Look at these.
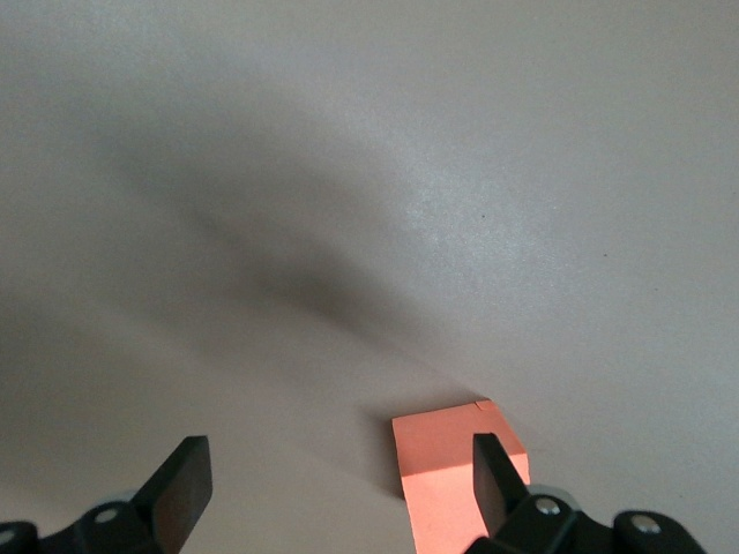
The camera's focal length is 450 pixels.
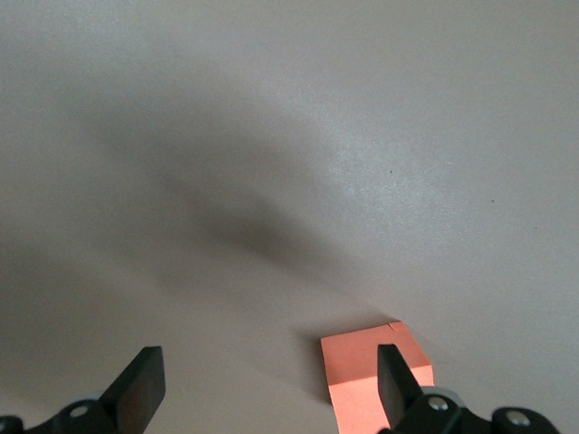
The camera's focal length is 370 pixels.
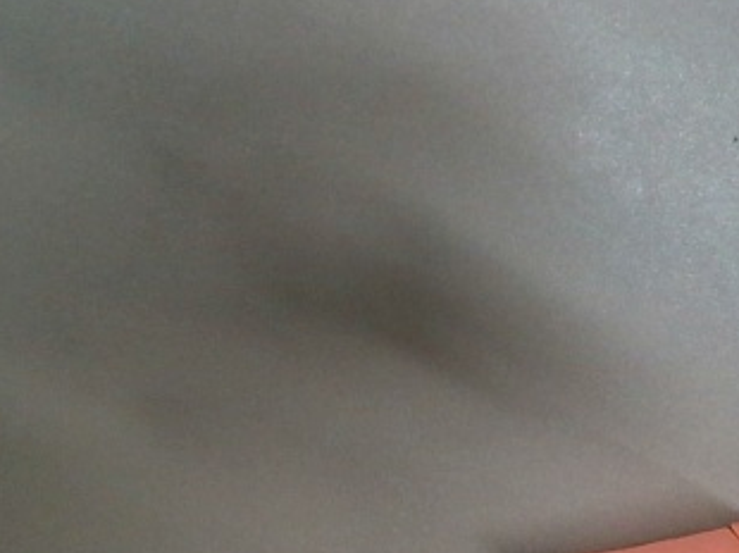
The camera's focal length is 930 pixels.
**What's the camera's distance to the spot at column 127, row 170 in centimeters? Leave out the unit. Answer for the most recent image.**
26.1

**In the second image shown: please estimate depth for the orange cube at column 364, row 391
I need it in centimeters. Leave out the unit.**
21.2

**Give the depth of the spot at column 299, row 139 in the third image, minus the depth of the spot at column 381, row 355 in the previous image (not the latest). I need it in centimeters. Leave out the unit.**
11.4

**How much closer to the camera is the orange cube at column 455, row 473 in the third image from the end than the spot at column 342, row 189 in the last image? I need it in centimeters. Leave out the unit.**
4.1

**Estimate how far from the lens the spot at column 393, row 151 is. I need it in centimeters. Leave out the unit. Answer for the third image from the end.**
24.1

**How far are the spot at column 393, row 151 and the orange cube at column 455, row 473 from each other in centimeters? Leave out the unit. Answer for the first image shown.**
16.7

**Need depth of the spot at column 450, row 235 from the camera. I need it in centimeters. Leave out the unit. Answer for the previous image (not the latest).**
25.4

